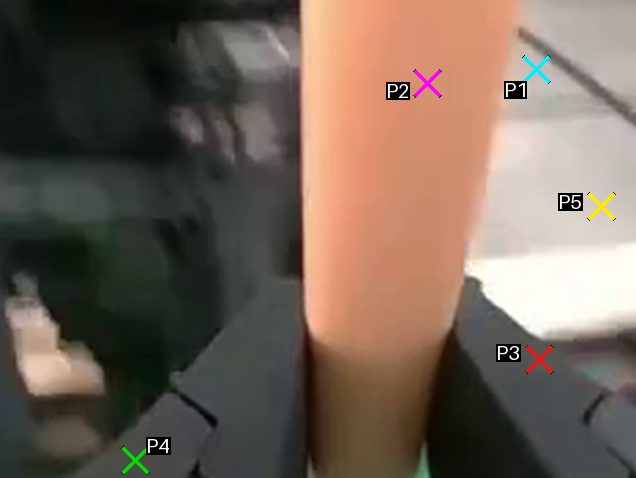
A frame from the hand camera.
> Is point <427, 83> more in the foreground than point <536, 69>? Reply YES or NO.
YES
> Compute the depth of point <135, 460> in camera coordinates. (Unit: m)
around 0.06 metres
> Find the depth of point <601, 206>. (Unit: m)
around 2.50 metres
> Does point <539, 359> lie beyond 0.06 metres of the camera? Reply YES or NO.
YES
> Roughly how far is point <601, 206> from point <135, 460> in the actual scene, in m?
around 2.57 metres
